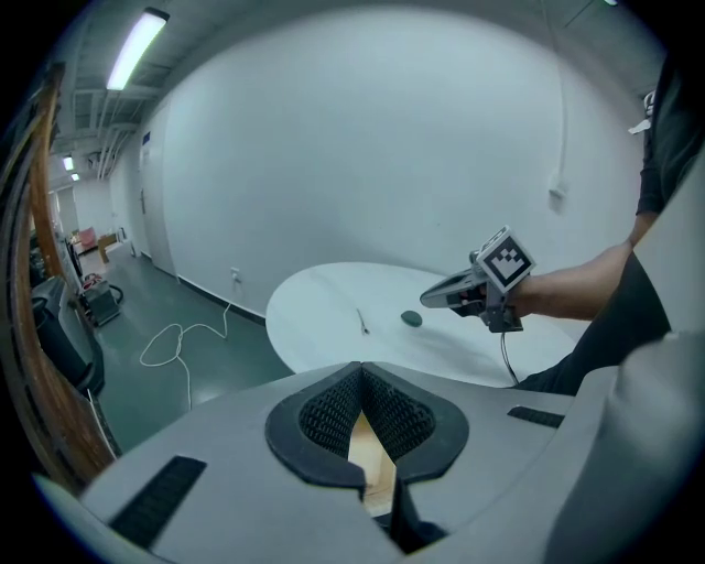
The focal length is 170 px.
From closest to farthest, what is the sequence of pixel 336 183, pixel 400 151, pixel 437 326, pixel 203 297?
pixel 437 326, pixel 400 151, pixel 336 183, pixel 203 297

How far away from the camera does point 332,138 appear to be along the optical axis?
23.45 inches

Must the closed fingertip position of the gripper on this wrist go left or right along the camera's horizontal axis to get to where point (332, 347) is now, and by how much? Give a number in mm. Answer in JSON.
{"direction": "left", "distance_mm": 54}

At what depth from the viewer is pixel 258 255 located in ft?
3.13

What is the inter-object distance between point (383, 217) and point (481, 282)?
562mm

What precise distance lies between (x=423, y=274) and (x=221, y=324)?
1.52 m

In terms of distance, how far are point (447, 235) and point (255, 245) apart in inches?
41.89

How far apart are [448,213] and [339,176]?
1.632 feet

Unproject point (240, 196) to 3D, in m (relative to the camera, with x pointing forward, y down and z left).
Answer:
(0.815, -0.504, 0.690)

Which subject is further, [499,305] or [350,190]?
[350,190]

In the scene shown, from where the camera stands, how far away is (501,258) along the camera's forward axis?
0.601ft

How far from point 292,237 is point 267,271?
321 millimetres

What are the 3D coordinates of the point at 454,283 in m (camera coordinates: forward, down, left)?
(0.272, 0.005, -0.175)

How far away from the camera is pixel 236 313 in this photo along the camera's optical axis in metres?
1.27

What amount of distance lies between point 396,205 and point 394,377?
0.71m

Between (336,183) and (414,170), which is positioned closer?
(414,170)

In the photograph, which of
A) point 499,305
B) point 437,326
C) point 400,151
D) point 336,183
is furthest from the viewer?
point 336,183

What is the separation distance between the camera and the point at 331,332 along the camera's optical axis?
0.34 meters

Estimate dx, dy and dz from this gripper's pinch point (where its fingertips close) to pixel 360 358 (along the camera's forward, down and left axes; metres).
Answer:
(0.181, 0.091, 0.000)

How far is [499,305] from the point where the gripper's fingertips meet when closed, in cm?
23.8

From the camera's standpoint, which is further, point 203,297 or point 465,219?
point 203,297

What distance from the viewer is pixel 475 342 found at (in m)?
0.37

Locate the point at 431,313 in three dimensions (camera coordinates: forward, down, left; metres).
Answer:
(0.456, 0.095, -0.218)

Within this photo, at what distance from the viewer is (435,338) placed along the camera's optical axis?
0.36m

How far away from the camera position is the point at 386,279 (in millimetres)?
601

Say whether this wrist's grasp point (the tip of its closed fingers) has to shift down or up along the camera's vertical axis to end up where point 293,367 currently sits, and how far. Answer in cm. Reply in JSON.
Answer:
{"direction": "down", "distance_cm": 9.1}

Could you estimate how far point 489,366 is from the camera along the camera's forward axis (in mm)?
298
